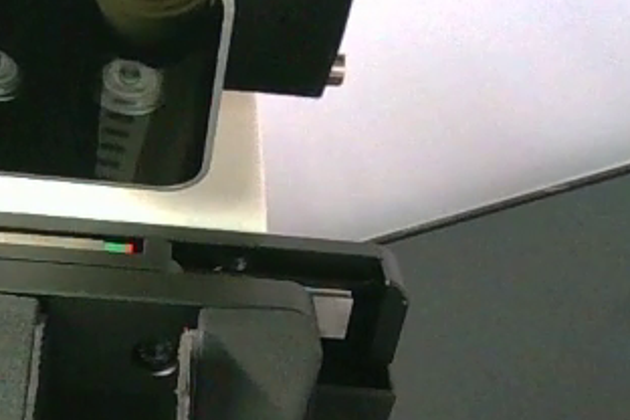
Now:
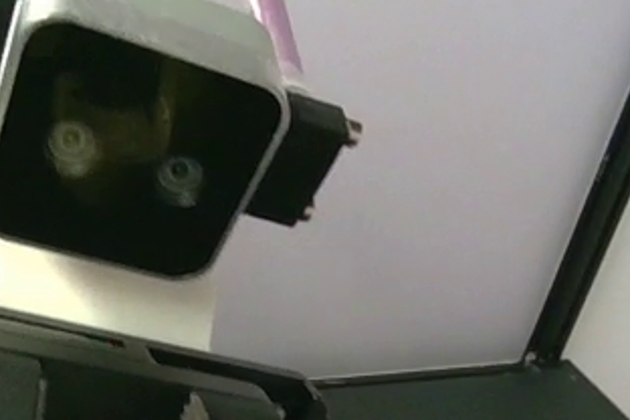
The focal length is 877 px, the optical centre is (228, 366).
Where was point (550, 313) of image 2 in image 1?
out of view
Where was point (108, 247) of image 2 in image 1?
moved
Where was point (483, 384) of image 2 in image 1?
out of view
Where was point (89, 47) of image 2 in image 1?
moved
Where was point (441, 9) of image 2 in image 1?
out of view
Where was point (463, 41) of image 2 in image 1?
out of view
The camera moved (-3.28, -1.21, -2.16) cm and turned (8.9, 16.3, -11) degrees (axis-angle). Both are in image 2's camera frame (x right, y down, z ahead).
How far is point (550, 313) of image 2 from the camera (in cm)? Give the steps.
Same point in image 1: out of view, so can't triangulate
Depth by eye ≈ 97.8 cm
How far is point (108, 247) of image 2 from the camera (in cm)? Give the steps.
Same point in image 1: it moved, so can't triangulate
Depth by eye ≈ 15.4 cm
